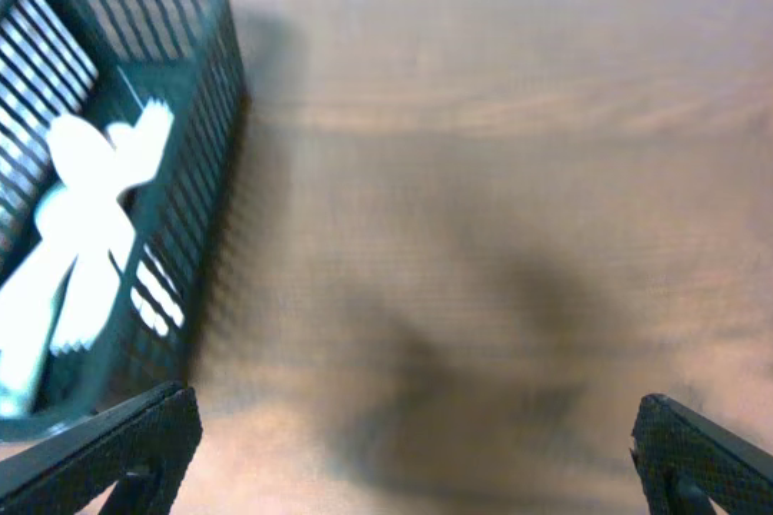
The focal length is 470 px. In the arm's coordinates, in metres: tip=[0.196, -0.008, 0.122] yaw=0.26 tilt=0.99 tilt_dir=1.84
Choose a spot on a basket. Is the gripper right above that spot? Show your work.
Basket: pixel (62, 56)
Where the gripper would land: (415, 493)
Error right in the picture ≈ -0.230 m
Error up in the picture ≈ 0.247 m
Picture right, in the arm's axes = (cos(yaw), sin(yaw)) = (cos(0.26), sin(0.26)) = (0.966, 0.257)
Picture up, in the arm's axes = (-sin(yaw), cos(yaw)) = (-0.257, 0.966)
Move = error right × picture right + error up × picture up = -0.230 × (0.966, 0.257) + 0.247 × (-0.257, 0.966) = (-0.286, 0.179) m
New position = tip + move = (0.196, -0.008) + (-0.286, 0.179) = (-0.090, 0.171) m
Distance to move = √((-0.286)² + 0.179²) = 0.337 m
Lined up (within 0.02 m)? 0.337 ≥ 0.02, so no
